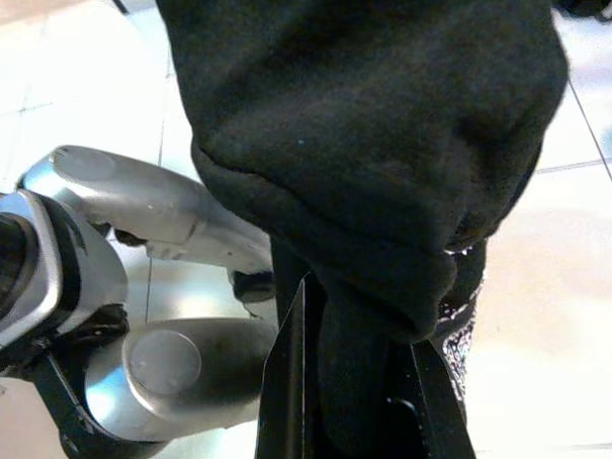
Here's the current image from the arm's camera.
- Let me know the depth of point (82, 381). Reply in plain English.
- Maybe 29.4 centimetres.
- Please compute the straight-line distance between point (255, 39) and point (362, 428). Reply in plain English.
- approx 6.3 centimetres
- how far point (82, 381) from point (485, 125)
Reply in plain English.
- They're about 32.3 centimetres apart.
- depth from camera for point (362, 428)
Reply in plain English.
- Depth: 6.6 centimetres.
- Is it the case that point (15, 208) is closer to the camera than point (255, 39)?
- no
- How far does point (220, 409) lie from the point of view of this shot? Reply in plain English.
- Its depth is about 32.3 centimetres.
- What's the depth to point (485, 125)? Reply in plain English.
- 6.0 centimetres.
